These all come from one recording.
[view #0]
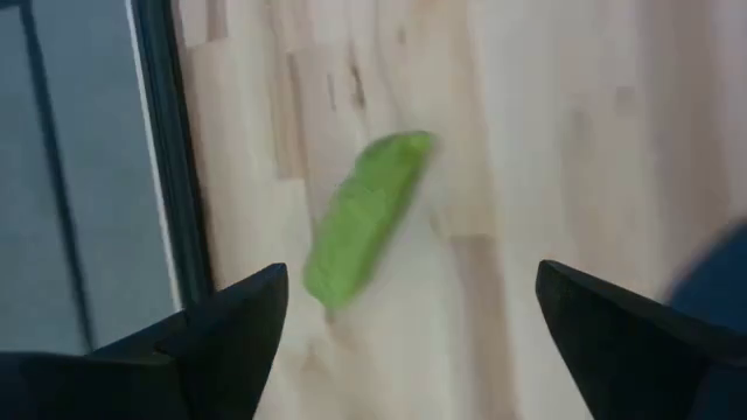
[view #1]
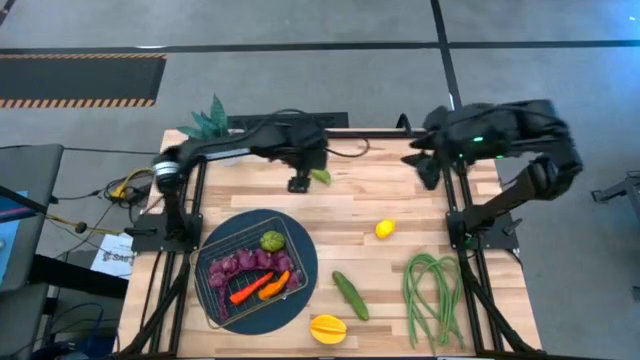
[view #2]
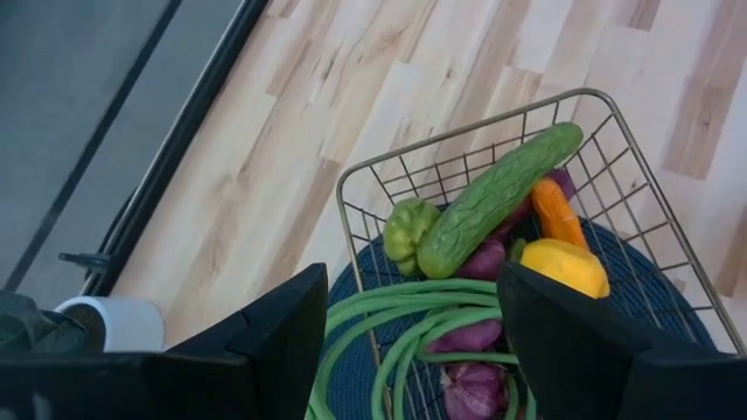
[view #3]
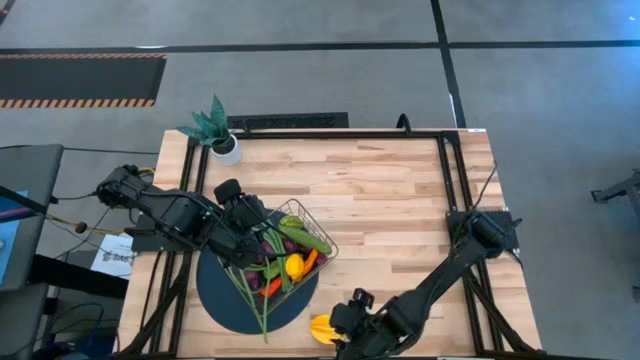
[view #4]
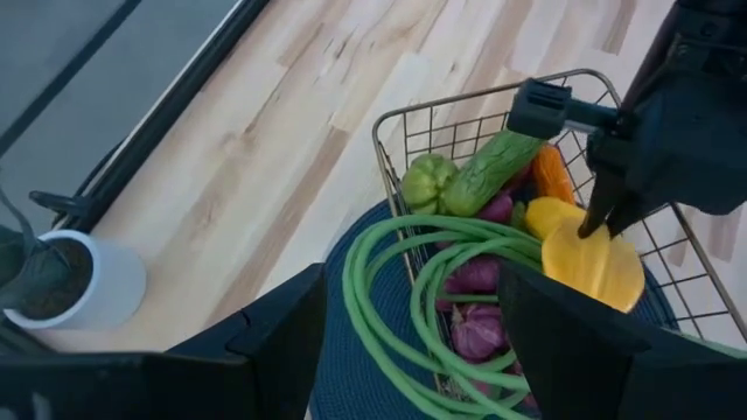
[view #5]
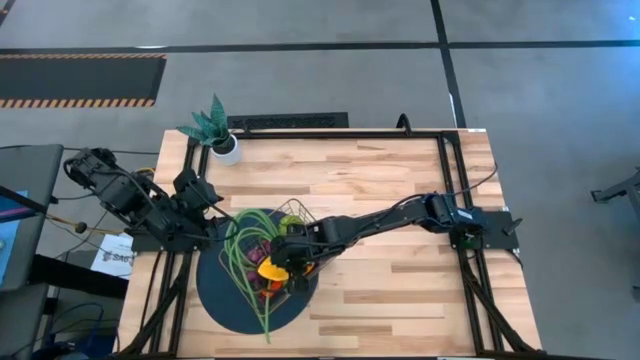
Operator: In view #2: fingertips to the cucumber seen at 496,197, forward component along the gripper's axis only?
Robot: 17.5 cm
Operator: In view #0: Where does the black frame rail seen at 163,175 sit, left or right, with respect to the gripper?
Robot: Left
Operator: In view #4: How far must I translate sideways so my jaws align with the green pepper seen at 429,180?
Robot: Right by 3.5 cm
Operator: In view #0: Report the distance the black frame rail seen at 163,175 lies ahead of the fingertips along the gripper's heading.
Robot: 19.4 cm
